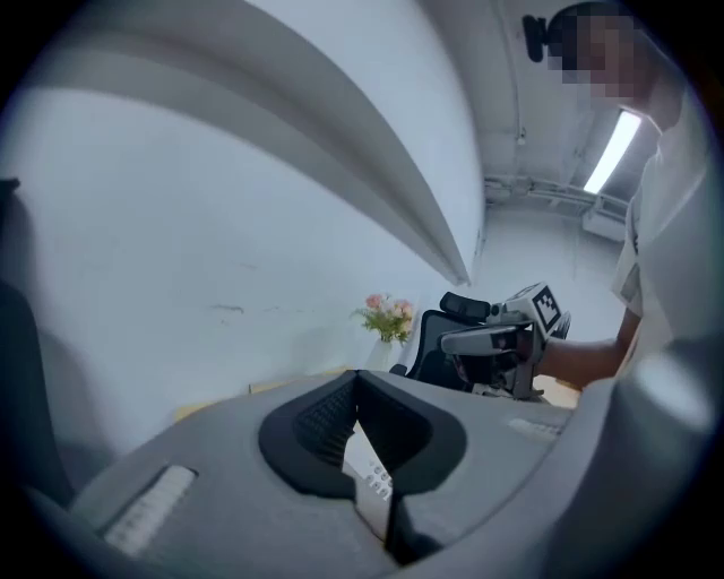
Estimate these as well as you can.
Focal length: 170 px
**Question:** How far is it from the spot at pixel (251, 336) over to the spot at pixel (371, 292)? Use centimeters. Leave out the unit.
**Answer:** 46.8

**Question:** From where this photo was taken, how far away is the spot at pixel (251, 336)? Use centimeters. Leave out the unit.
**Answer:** 37.1

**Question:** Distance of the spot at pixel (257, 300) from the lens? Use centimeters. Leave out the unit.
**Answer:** 36.9

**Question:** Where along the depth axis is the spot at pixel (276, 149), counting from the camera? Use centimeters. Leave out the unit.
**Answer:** 30.6

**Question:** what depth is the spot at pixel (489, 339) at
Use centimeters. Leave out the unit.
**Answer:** 17.7

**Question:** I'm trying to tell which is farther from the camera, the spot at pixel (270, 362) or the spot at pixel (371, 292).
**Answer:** spot at pixel (371, 292)

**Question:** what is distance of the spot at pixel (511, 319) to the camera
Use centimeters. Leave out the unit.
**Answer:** 20.1

